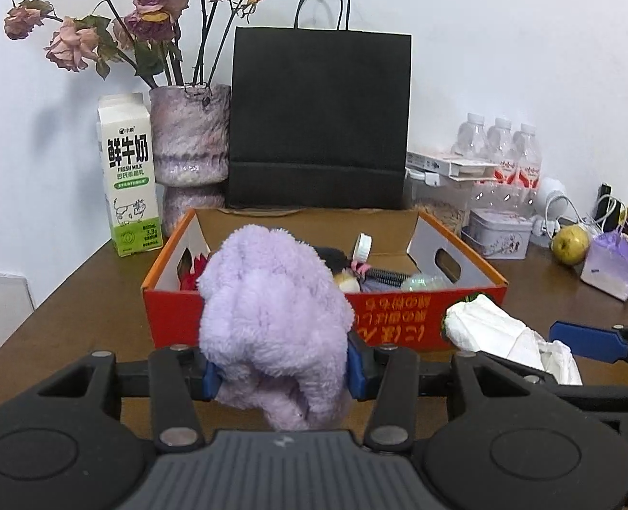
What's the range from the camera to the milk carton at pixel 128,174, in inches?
Looking through the camera, the milk carton at pixel 128,174 is about 17.2 in away.
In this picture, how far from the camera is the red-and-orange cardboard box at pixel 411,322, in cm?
Along the camera's viewing axis, the red-and-orange cardboard box at pixel 411,322 is 30.2 cm out.
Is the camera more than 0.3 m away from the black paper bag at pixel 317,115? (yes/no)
Yes.
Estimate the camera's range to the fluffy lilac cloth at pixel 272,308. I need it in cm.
From where the picture was taken, the fluffy lilac cloth at pixel 272,308 is about 10.7 cm away.
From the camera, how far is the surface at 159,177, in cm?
The camera is separated from the surface at 159,177 by 47.7 cm.
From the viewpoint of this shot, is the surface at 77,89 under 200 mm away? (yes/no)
No.
